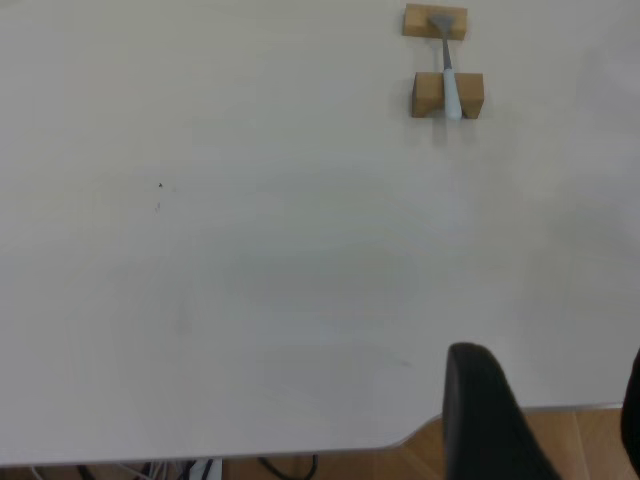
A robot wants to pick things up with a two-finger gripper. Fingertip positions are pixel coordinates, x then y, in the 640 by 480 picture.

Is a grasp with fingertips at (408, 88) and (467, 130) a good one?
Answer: Yes

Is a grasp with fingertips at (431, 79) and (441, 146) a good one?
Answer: Yes

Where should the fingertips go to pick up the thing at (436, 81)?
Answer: [[398, 105], [493, 101]]

